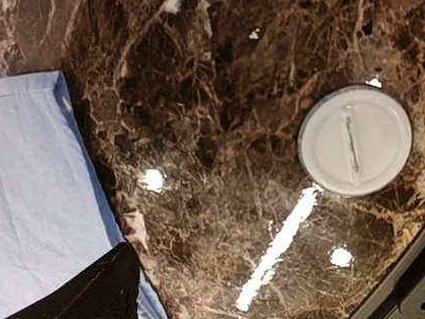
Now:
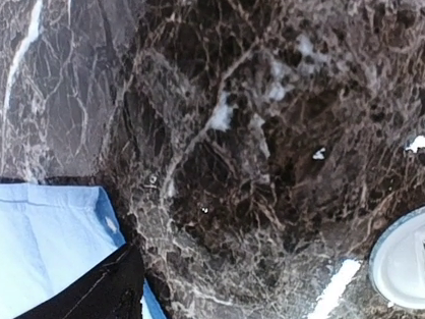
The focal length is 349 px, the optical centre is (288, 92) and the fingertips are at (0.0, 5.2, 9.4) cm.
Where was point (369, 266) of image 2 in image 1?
[297, 146]
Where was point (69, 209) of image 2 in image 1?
[29, 94]
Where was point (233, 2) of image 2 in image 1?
out of view
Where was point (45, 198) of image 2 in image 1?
[6, 88]
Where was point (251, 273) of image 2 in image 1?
[191, 153]
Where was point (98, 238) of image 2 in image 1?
[53, 122]
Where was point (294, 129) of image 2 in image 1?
[234, 12]
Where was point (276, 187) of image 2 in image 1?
[215, 64]
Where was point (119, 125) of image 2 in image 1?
[83, 13]
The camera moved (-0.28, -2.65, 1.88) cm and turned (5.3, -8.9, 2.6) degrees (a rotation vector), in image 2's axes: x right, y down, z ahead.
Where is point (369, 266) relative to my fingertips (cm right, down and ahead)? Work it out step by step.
Match in image 1: (297, 146)
Lens distortion: too large to triangulate
Estimated depth ≈ 10.3 cm
Right of the camera ≈ 2.7 cm
Down from the camera ≈ 5.7 cm
From the fingertips = (right, down, depth) - fingertips = (2.7, 5.7, 10.3) - (0.0, 5.2, 9.4) = (2.7, 0.5, 0.9) cm
If I closed now, would that point be between the fingertips? maybe
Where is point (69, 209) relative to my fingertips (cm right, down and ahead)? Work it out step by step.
Match in image 1: (29, 94)
Lens distortion: too large to triangulate
Estimated depth ≈ 10.6 cm
Right of the camera ≈ -8.0 cm
Down from the camera ≈ 4.3 cm
From the fingertips = (right, down, depth) - fingertips = (-8.0, 4.3, 10.6) - (0.0, 5.2, 9.4) = (-8.0, -0.9, 1.2) cm
If I closed now, would that point be between the fingertips? no
